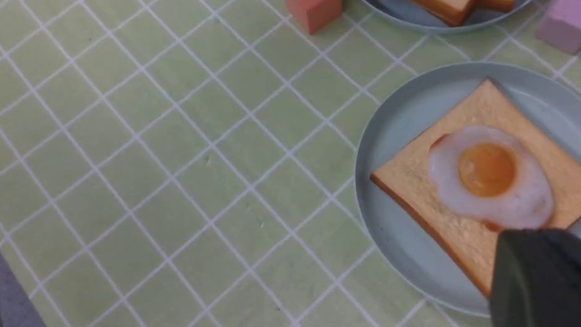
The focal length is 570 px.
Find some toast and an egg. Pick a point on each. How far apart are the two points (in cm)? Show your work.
Toast: at (461, 234), depth ≈ 38.5 cm
Egg: at (486, 172), depth ≈ 39.4 cm
Offset across the image ≈ 4.5 cm
Depth offset = 39.4 − 38.5 = 0.9 cm
Distance = √(offset across the image² + depth offset²) = √(4.5² + 0.9²) = 4.6 cm
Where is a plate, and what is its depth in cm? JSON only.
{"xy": [422, 100], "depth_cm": 44.2}
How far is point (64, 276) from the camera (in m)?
0.414
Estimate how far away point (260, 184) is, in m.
0.431
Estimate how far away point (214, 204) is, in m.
0.427
